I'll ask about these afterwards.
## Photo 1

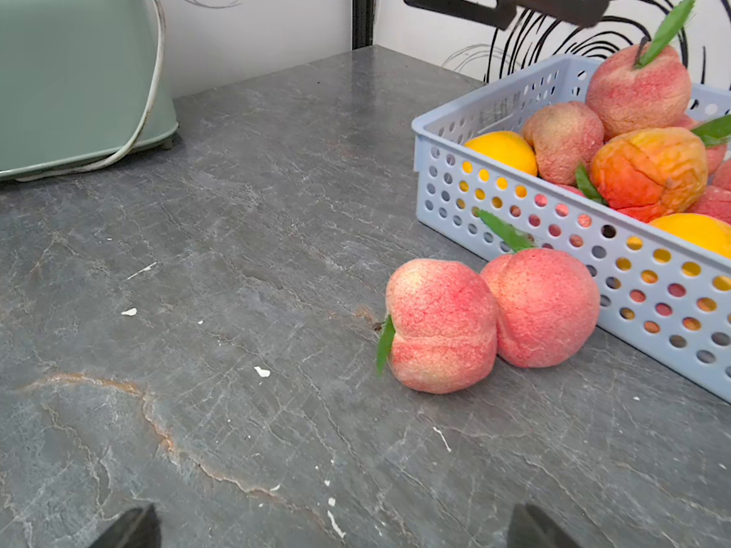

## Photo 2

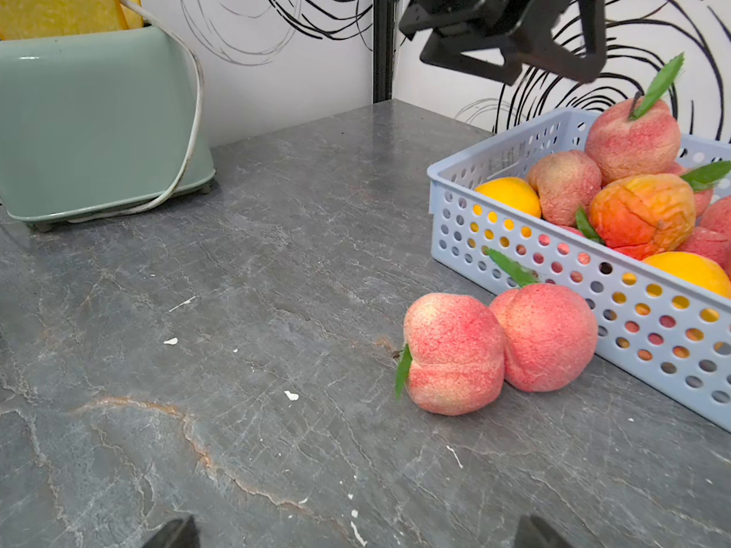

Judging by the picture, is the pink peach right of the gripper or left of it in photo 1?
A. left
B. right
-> B.
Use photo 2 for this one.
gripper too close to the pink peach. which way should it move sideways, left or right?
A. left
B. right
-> A.
